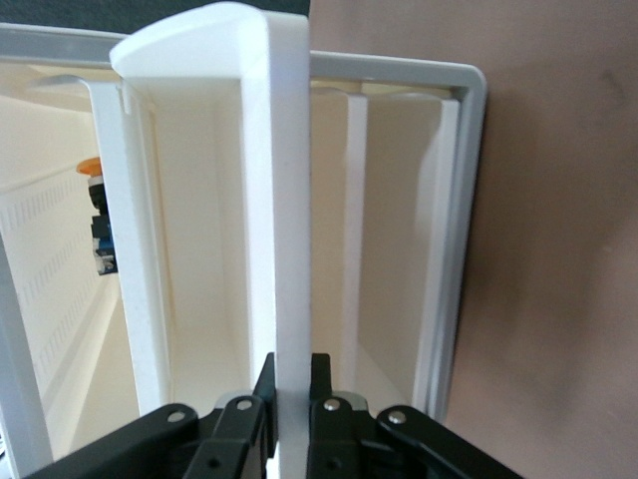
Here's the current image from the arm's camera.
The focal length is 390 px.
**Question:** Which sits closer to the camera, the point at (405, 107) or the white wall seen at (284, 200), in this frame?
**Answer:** The white wall seen at (284, 200).

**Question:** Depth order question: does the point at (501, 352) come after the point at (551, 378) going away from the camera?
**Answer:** Yes.

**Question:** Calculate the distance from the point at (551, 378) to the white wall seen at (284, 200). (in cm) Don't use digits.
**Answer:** Twenty centimetres.

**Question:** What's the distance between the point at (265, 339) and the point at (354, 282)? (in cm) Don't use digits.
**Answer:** Thirteen centimetres.

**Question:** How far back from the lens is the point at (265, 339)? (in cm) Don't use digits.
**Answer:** Thirteen centimetres.

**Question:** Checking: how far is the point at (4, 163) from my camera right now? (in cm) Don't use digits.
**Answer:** Twenty-three centimetres.

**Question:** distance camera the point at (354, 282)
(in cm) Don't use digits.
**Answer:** Twenty-six centimetres.

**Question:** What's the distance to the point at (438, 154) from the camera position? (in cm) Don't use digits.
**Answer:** Twenty-six centimetres.

